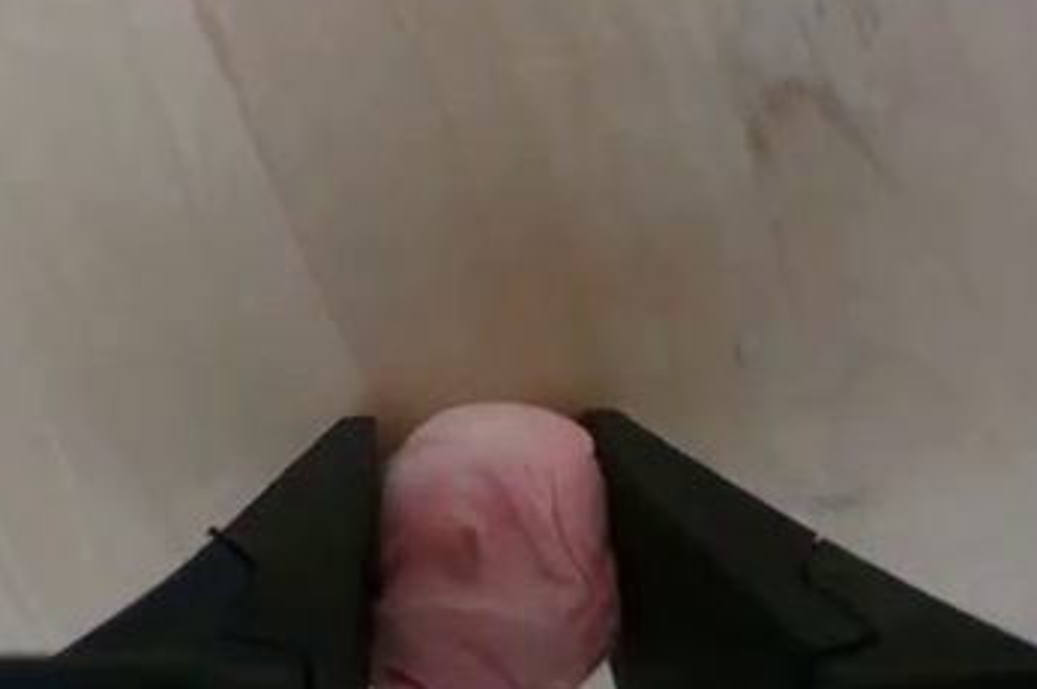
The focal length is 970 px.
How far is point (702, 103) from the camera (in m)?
0.086
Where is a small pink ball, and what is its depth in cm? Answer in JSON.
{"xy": [496, 612], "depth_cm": 8.1}
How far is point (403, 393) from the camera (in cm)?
9.6
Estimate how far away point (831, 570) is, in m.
0.068
